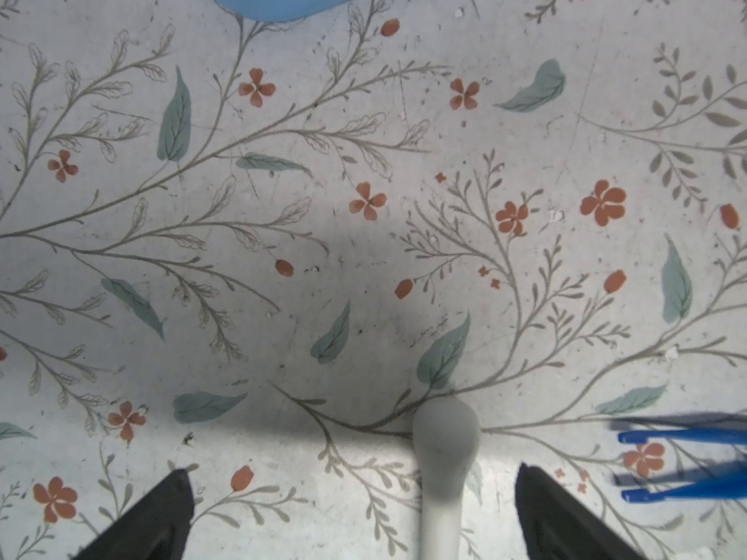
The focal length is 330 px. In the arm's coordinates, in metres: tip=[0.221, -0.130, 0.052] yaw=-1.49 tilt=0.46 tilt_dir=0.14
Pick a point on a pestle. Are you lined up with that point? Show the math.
Pestle: pixel (444, 421)
Going straight down, the gripper lands at: (354, 428)
Gap right in the picture ≈ 0.036 m
Gap up in the picture ≈ 0.005 m
Picture right, in the arm's axes = (cos(yaw), sin(yaw)) = (cos(-1.49), sin(-1.49)) = (0.081, -0.997)
Picture up, in the arm's axes = (-sin(yaw), cos(yaw)) = (0.997, 0.081)
Move = gap right × picture right + gap up × picture up = 0.036 × (0.081, -0.997) + 0.005 × (0.997, 0.081) = (0.008, -0.035) m
Target = tip + move = (0.221, -0.130) + (0.008, -0.035) = (0.229, -0.165) m
Distance to move = √(0.008² + (-0.035)²) = 0.036 m
Lined up (within 0.02 m)? 0.036 ≥ 0.02, so no
